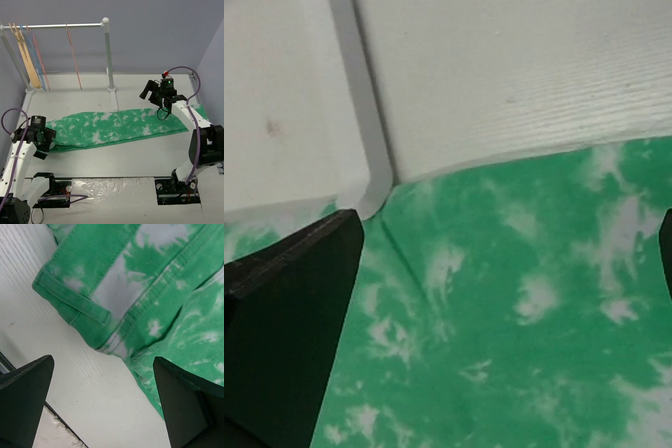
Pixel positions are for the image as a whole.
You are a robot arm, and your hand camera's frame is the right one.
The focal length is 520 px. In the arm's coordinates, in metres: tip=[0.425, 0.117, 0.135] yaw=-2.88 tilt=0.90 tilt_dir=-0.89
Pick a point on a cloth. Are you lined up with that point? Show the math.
Cloth: pixel (553, 336)
Where the gripper would land if it went straight down: (623, 178)
Offset right in the image ~ -0.037 m
Offset up in the image ~ -0.089 m
Image right, in the arm's axes = (cos(yaw), sin(yaw)) = (cos(-2.88), sin(-2.88)) = (-0.966, -0.259)
Image up, in the arm's axes = (-sin(yaw), cos(yaw)) = (0.259, -0.966)
Move = offset right * image right + offset up * image up = -0.037 * (-0.966, -0.259) + (-0.089) * (0.259, -0.966) = (0.013, 0.096) m
Target = tip + move = (0.425, 0.117) + (0.013, 0.096) = (0.438, 0.213) m
Length of the move = sqrt(0.013**2 + 0.096**2) = 0.097 m
Lined up (within 0.02 m)? 0.097 >= 0.02, so no
